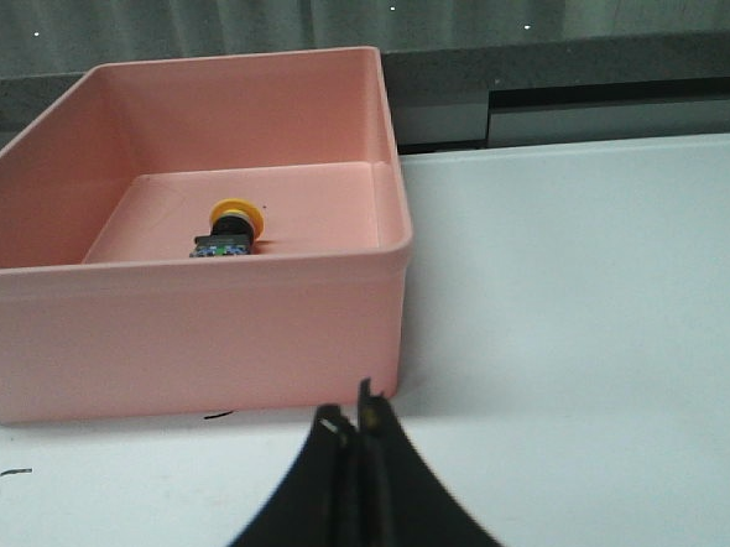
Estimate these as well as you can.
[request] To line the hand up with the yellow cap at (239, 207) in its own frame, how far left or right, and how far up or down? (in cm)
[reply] Left 7.9 cm / down 3.0 cm.
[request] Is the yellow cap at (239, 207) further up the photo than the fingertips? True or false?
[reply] True.
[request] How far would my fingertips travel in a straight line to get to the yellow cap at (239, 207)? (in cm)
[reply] Roughly 33.3 cm.
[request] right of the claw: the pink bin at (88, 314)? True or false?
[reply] false
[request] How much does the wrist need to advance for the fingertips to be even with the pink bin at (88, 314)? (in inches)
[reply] 6.0 in.
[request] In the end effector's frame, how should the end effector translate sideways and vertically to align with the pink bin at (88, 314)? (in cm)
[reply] Left 11.8 cm / down 3.8 cm.
